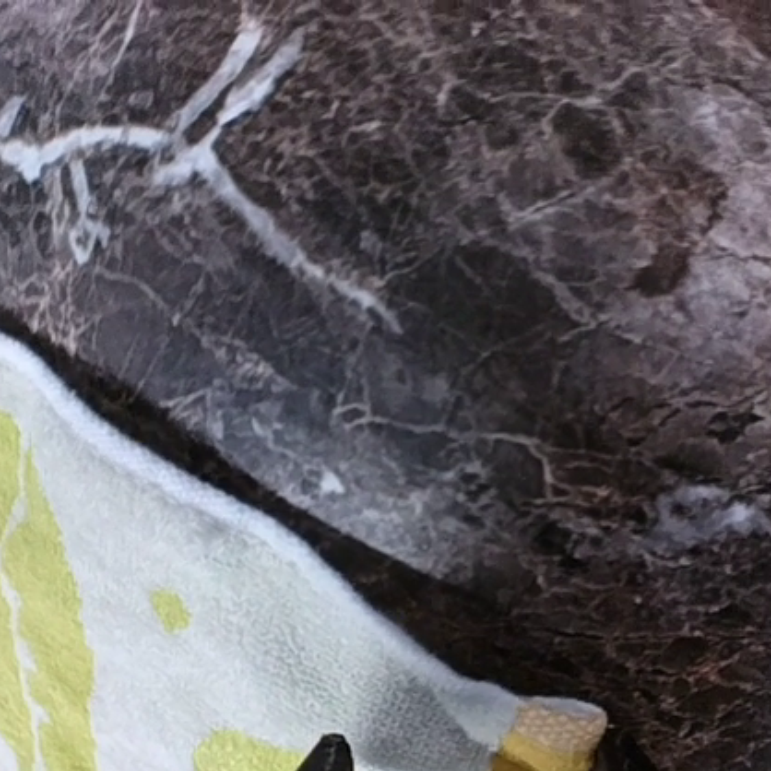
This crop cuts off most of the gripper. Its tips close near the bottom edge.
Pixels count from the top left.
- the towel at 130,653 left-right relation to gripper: Left.
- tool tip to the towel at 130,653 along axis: 0.020 metres.
